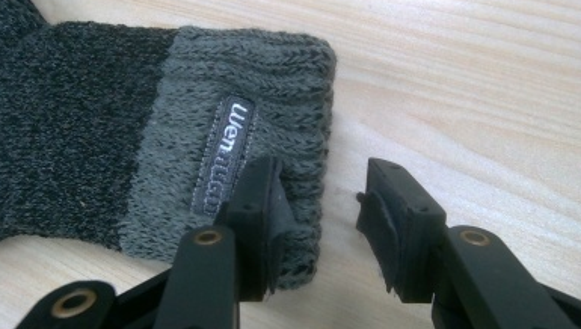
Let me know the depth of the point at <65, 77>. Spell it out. One hundred fifty-six millimetres.
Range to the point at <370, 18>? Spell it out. One hundred fifty-seven millimetres.
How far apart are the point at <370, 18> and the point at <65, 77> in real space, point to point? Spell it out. One hundred forty-nine millimetres.
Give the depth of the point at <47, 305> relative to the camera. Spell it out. Fifty-five millimetres.
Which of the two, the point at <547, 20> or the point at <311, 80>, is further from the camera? The point at <547, 20>.
